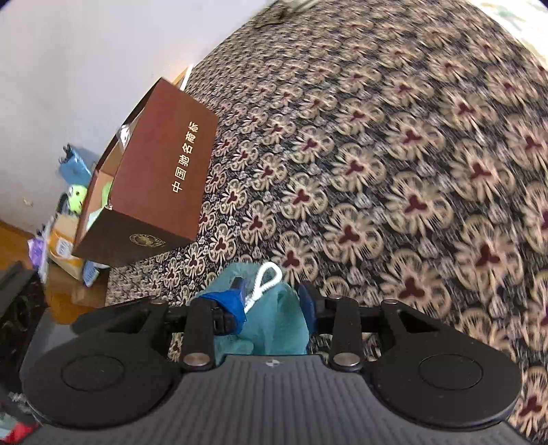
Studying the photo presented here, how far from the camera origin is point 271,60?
317 mm

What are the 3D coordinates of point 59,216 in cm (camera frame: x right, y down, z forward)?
(-90.3, -3.0, 79.7)

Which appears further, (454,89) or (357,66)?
(357,66)

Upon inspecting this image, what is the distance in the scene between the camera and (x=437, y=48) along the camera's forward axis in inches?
5.86

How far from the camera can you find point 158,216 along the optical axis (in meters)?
0.25

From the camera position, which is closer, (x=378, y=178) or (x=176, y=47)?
(x=378, y=178)

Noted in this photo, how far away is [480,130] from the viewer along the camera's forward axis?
0.383ft

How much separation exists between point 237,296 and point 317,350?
0.06m

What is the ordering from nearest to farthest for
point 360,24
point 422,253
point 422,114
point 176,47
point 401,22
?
point 422,253
point 422,114
point 401,22
point 360,24
point 176,47

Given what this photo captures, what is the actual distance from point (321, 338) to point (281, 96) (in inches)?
9.88

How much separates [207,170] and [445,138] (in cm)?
26.8

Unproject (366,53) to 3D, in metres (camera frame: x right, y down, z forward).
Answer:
(0.093, -0.171, 0.203)

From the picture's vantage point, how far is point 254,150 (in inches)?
10.44

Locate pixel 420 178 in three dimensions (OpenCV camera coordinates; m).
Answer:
(0.093, -0.028, 0.140)

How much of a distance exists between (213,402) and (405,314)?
6.7 centimetres

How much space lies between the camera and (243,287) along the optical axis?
12.4 cm

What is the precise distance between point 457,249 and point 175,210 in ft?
0.85

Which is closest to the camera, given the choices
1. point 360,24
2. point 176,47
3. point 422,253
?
point 422,253

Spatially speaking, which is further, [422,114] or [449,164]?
[422,114]

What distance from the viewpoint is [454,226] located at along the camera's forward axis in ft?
0.39

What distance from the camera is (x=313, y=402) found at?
0.04 metres

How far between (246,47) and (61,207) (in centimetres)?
109.4

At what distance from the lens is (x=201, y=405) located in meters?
0.04
